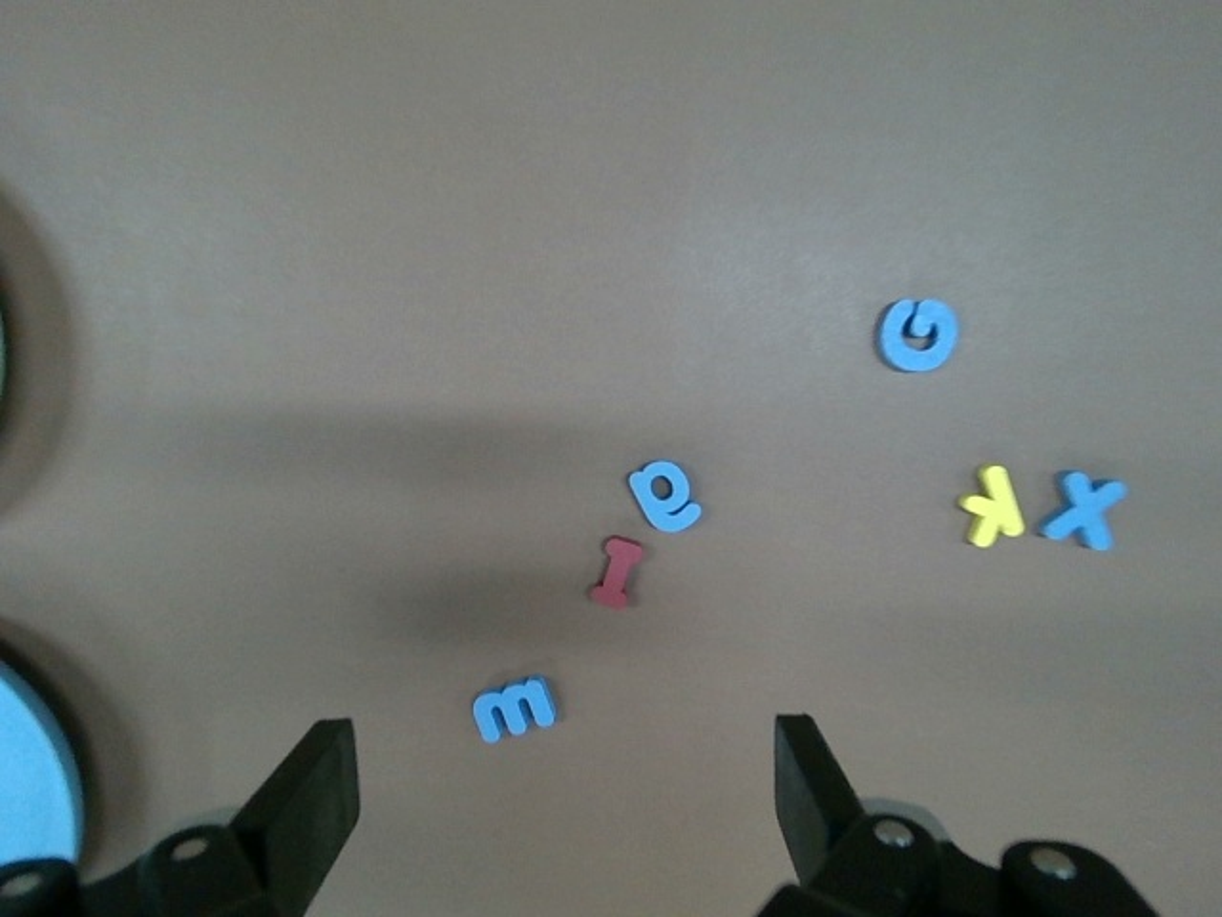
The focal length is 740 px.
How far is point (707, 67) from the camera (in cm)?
31.3
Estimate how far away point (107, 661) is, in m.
0.364
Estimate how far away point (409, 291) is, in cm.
33.3
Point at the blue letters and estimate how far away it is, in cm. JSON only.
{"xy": [665, 497], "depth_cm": 33.5}
